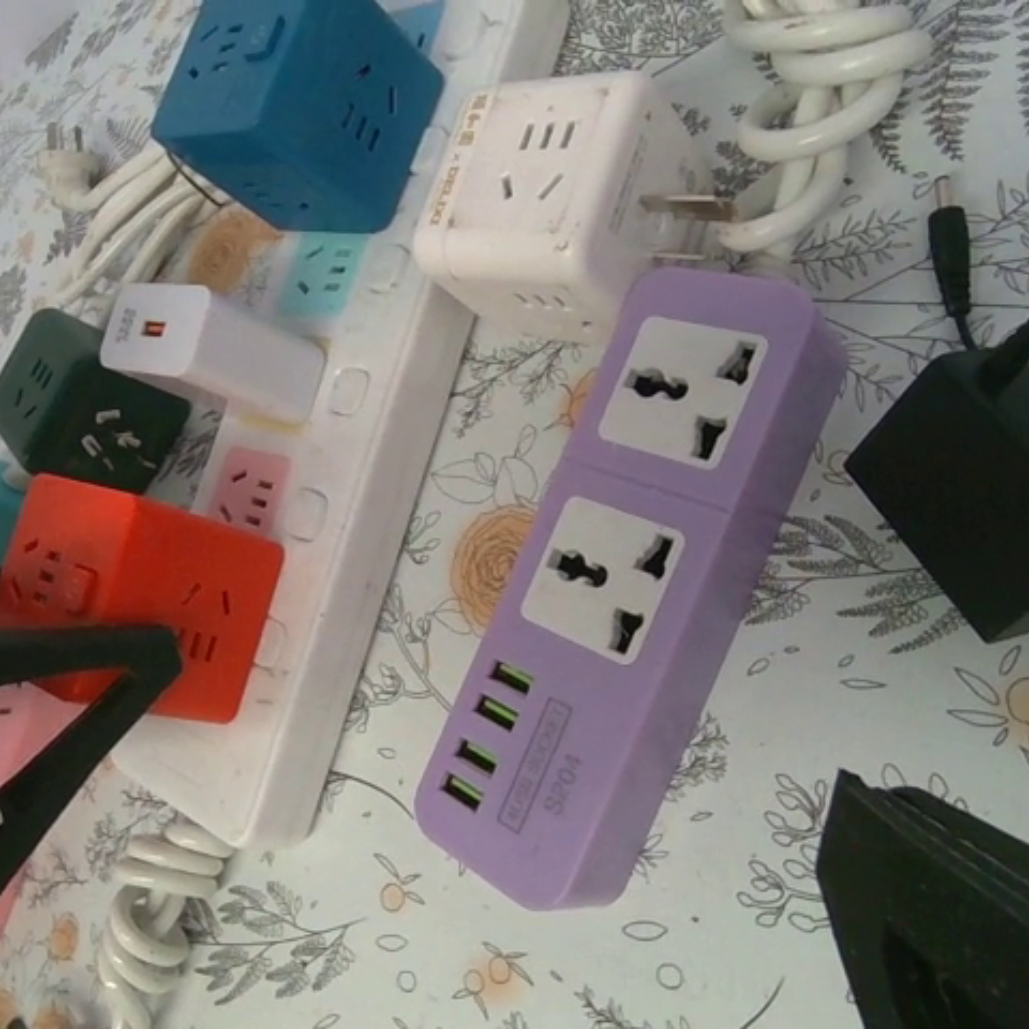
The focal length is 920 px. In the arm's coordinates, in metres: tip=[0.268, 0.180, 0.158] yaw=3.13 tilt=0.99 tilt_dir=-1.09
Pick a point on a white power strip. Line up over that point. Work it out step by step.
White power strip: pixel (234, 772)
Where the gripper would land: (815, 872)
Offset right in the picture ~ -0.159 m
Offset up in the picture ~ 0.030 m
Picture right, in the arm's axes = (cos(yaw), sin(yaw)) = (cos(3.13), sin(3.13)) = (-1.000, 0.012)
Picture up, in the arm's axes = (-sin(yaw), cos(yaw)) = (-0.012, -1.000)
Move = offset right * picture right + offset up * picture up = -0.159 * (-1.000, 0.012) + 0.030 * (-0.012, -1.000) = (0.159, -0.032) m
Target = tip + move = (0.268, 0.180) + (0.159, -0.032) = (0.427, 0.148) m
Length of the move = sqrt(0.159**2 + (-0.032)**2) = 0.162 m
Lined up before the move (within 0.02 m)? 0.162 >= 0.02, so no
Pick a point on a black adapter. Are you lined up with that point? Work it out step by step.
Black adapter: pixel (1019, 502)
Where the gripper would land: (815, 872)
Offset right in the picture ~ 0.056 m
Offset up in the picture ~ 0.063 m
Picture right, in the arm's axes = (cos(yaw), sin(yaw)) = (cos(3.13), sin(3.13)) = (-1.000, 0.012)
Picture up, in the arm's axes = (-sin(yaw), cos(yaw)) = (-0.012, -1.000)
Move = offset right * picture right + offset up * picture up = 0.056 * (-1.000, 0.012) + 0.063 * (-0.012, -1.000) = (-0.057, -0.062) m
Target = tip + move = (0.268, 0.180) + (-0.057, -0.062) = (0.211, 0.118) m
Length of the move = sqrt((-0.057)**2 + (-0.062)**2) = 0.084 m
Lined up (within 0.02 m)? 0.084 >= 0.02, so no
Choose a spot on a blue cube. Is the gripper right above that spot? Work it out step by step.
Blue cube: pixel (305, 84)
Where the gripper would land: (815, 872)
Offset right in the picture ~ -0.082 m
Offset up in the picture ~ 0.211 m
Picture right, in the arm's axes = (cos(yaw), sin(yaw)) = (cos(3.13), sin(3.13)) = (-1.000, 0.012)
Picture up, in the arm's axes = (-sin(yaw), cos(yaw)) = (-0.012, -1.000)
Move = offset right * picture right + offset up * picture up = -0.082 * (-1.000, 0.012) + 0.211 * (-0.012, -1.000) = (0.079, -0.212) m
Target = tip + move = (0.268, 0.180) + (0.079, -0.212) = (0.347, -0.032) m
Length of the move = sqrt(0.079**2 + (-0.212)**2) = 0.226 m
Lined up (within 0.02 m)? 0.226 >= 0.02, so no
